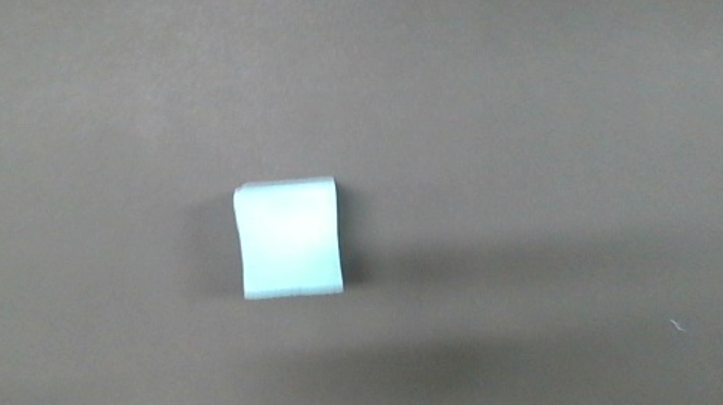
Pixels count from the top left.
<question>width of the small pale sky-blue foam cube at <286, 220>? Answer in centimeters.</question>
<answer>~5.4 centimeters.</answer>
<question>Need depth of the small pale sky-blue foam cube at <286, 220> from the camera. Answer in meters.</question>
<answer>~0.323 meters.</answer>
